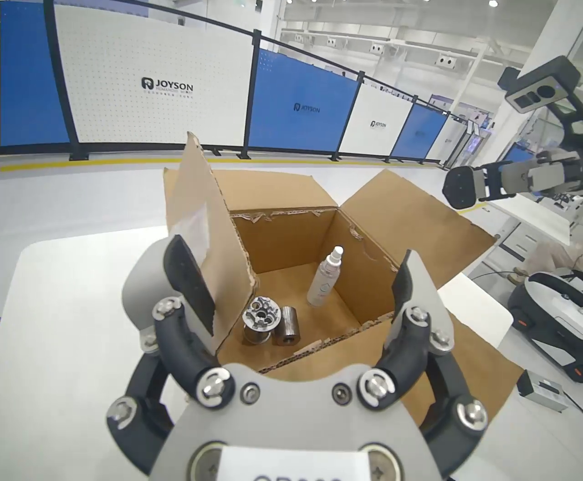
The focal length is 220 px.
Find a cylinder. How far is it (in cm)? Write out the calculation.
Location: (286, 326)
Endpoints: (286, 306), (286, 345)
Span in pixels = 345 − 306 = 39 px
Real span ≈ 6.1 cm
Distance from the camera = focal length × real span ÷ span in pixels = 220 × 6.1 ÷ 39 = 34.4 cm
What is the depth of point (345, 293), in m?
0.443
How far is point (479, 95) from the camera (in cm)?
490.9
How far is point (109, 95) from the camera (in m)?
1.582
